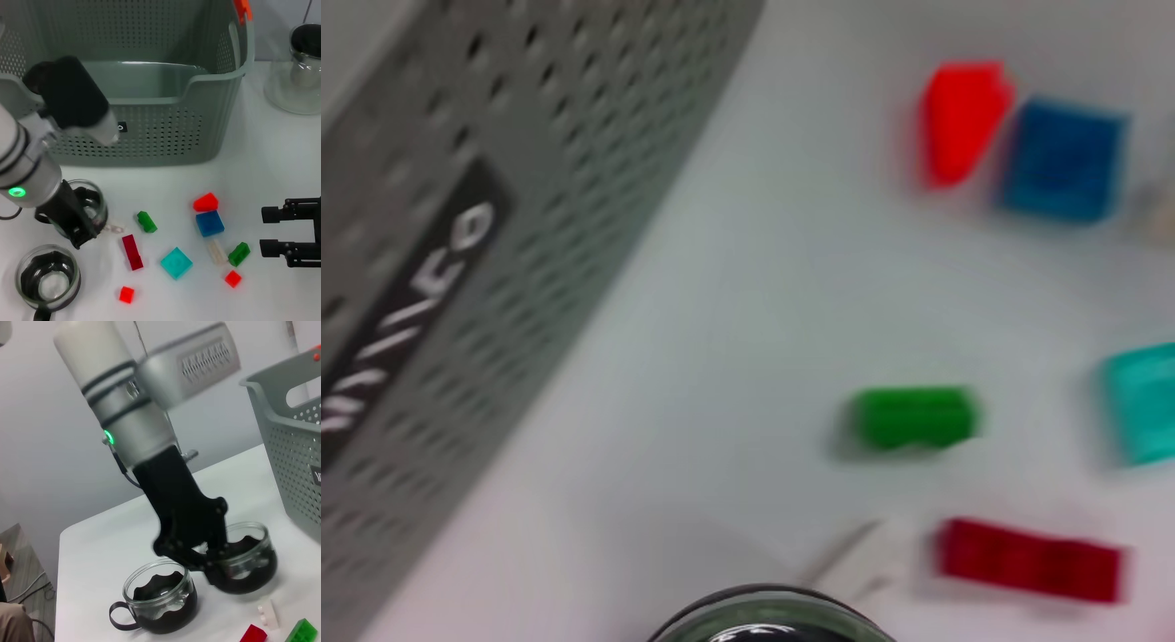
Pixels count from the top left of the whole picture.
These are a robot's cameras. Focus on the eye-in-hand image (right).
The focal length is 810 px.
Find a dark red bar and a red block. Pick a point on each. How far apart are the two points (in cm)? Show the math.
Dark red bar: at (1029, 559), depth ≈ 23.1 cm
Red block: at (963, 118), depth ≈ 25.9 cm
Gap in the image plane ≈ 13.2 cm
Depth gap = 25.9 - 23.1 = 2.8 cm
Total distance = √(gap in the image plane² + depth gap²) = √(13.2² + 2.8²) = 13.5 cm
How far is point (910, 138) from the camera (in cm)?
27.4
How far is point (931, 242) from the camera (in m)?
0.26
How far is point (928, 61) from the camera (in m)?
0.28
